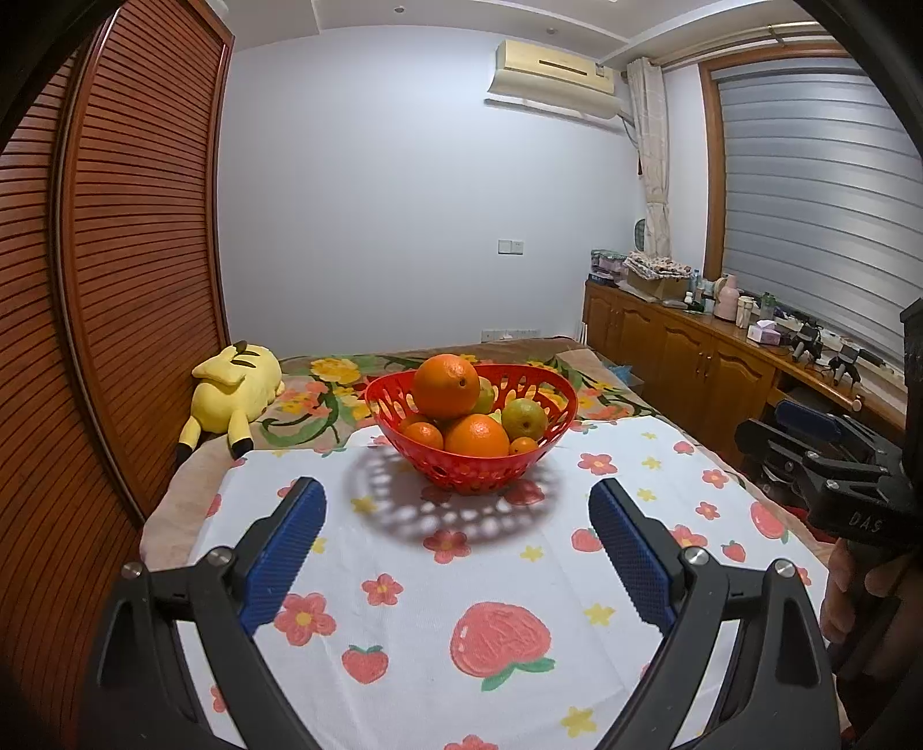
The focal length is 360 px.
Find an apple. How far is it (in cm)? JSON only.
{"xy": [524, 417], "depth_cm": 39.1}
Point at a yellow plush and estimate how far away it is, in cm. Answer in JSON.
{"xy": [241, 378], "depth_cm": 86.9}
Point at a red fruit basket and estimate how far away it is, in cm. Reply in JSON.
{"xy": [466, 475], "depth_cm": 32.9}
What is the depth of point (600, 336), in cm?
224.9
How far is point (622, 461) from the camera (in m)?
0.439
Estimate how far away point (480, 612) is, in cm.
24.9
